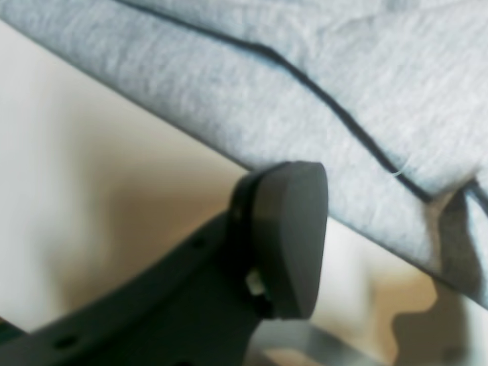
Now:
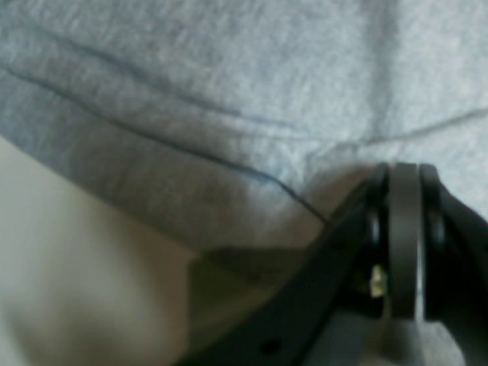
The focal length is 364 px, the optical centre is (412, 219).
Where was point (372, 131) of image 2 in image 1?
[387, 11]
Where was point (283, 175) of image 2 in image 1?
[294, 51]
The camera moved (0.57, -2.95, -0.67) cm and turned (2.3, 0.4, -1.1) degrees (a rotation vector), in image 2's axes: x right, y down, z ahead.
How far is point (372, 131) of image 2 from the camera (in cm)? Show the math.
Same point in image 1: (387, 11)
Lens distortion: small
With the camera's turn undone = (387, 11) rotated by (-2.3, -0.4, 1.1) degrees = (389, 29)
Parallax in y = 29 - 131 = -102 px
Pixels from centre = 29 - 219 = -190 px
Depth = (focal length * move down - pixels from centre * move ahead) / parallax = (364 * (-2.95) - (-190) * (-0.67)) / (-102) = (-1073.8 - 127.3) / (-102) = -1201.1 / (-102) = 11.8 cm
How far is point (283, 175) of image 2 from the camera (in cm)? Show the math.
Same point in image 1: (294, 51)
Lens distortion: small
With the camera's turn undone = (294, 51) rotated by (-2.3, -0.4, 1.1) degrees = (296, 66)
Parallax in y = 66 - 175 = -109 px
Pixels from centre = 66 - 219 = -153 px
Depth = (focal length * move down - pixels from centre * move ahead) / parallax = (364 * (-2.95) - (-153) * (-0.67)) / (-109) = (-1073.8 - 102.51) / (-109) = -1176.31 / (-109) = 10.8 cm
